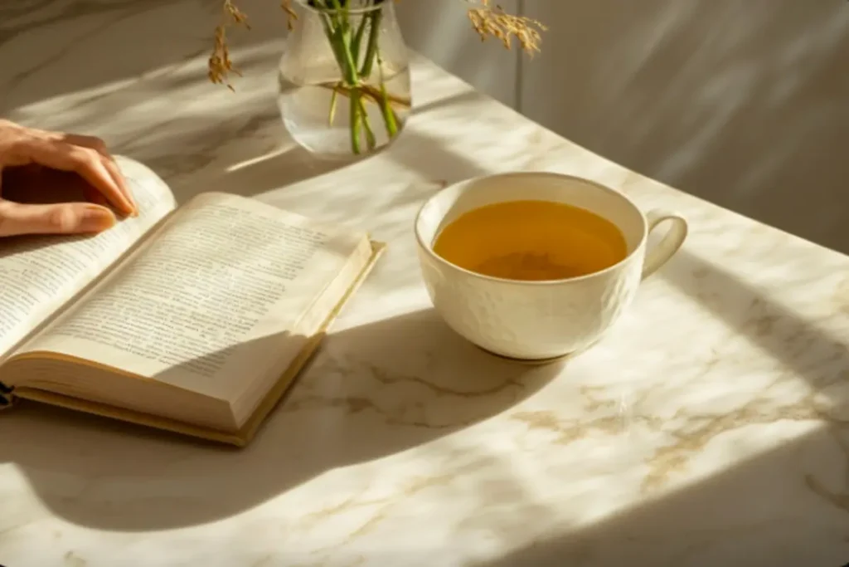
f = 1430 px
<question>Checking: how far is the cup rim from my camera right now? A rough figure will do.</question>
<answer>601 mm</answer>
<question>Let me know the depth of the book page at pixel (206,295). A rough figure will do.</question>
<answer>666 mm</answer>
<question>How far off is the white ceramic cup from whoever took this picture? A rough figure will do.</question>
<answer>600 mm</answer>
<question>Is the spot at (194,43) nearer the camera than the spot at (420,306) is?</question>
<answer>nope</answer>
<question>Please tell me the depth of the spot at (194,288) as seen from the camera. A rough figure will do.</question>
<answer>670 mm</answer>
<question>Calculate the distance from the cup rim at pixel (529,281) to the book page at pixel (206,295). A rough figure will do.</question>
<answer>160 mm</answer>
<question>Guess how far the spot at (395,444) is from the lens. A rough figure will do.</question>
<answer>613 mm</answer>
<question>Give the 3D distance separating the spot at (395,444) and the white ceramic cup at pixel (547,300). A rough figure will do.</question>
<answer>90 mm</answer>
